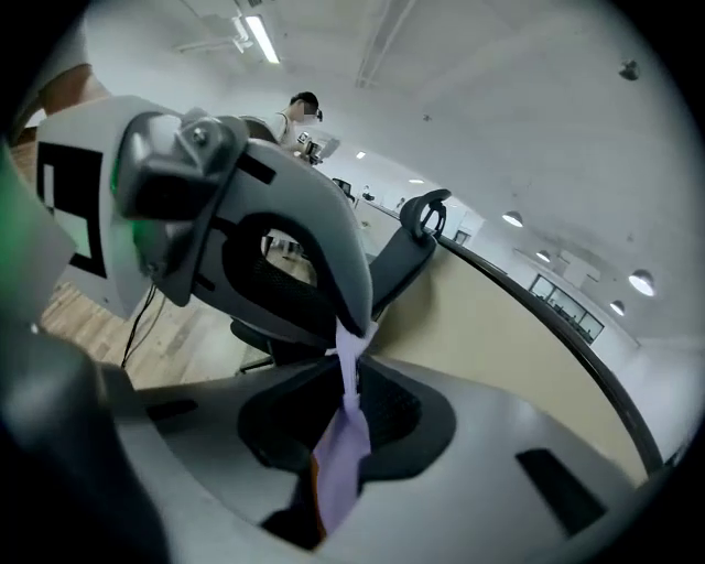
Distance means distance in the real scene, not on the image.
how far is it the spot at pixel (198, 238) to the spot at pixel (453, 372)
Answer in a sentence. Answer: The real-world distance between the spot at pixel (198, 238) and the spot at pixel (453, 372) is approximately 63.5 centimeters.
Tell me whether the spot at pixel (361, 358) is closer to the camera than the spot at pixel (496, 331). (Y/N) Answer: Y
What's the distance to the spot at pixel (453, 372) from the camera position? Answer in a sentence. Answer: The range from the camera to the spot at pixel (453, 372) is 43.1 centimeters.
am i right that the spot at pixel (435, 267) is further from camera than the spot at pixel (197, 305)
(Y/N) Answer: N
